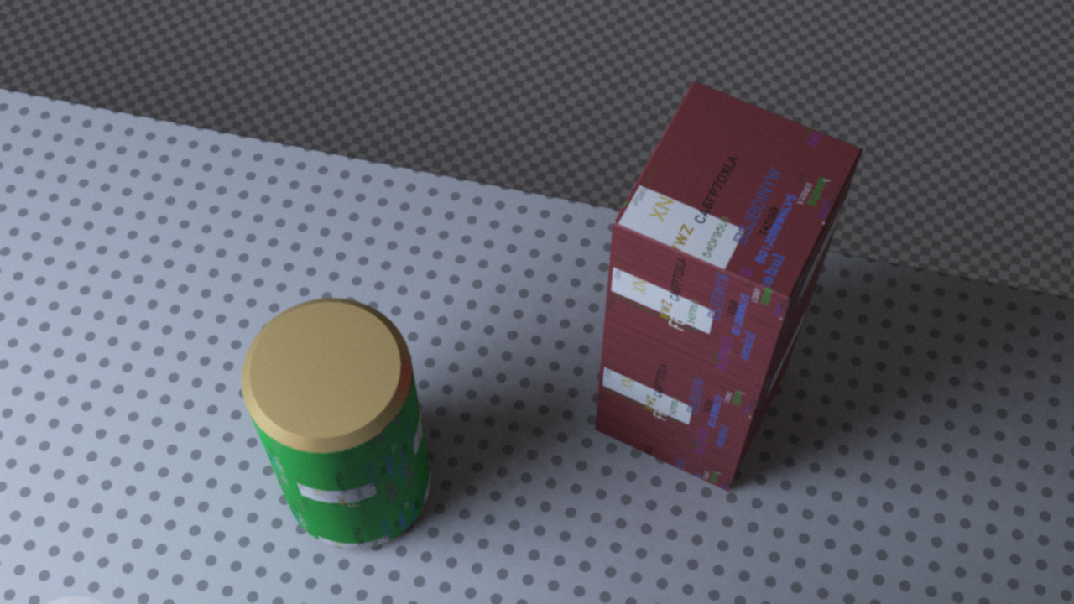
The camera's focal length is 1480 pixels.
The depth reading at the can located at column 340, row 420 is 56.0 centimetres.
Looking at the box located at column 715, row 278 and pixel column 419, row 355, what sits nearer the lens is the box located at column 715, row 278.
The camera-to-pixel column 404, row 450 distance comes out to 59.8 centimetres.
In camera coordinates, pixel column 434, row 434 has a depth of 68.9 centimetres.
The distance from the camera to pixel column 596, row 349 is 71.0 centimetres.
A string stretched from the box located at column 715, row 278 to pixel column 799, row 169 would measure 5.3 centimetres.
